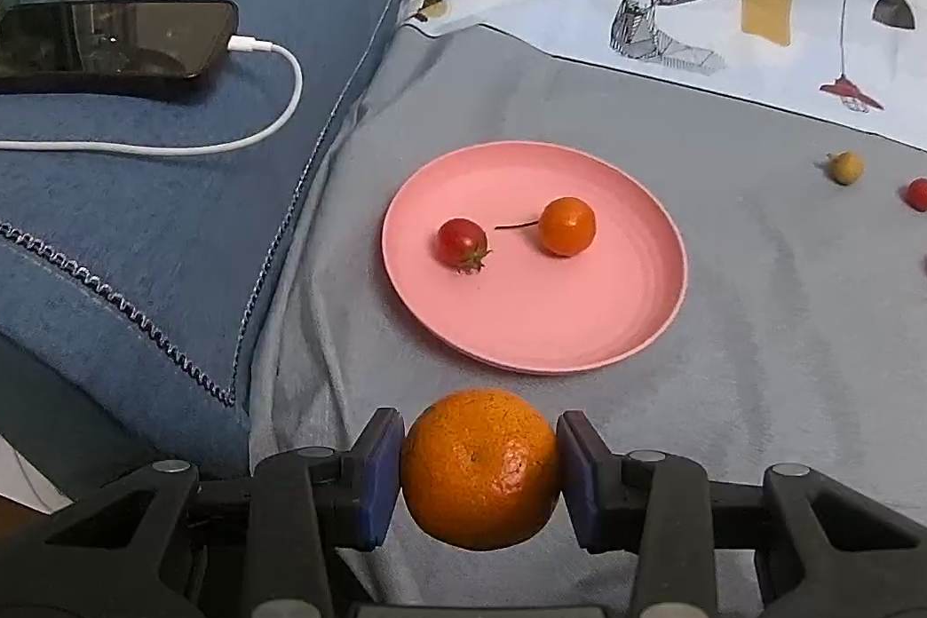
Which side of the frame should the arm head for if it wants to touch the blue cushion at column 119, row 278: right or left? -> left
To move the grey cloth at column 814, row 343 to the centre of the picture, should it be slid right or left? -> left
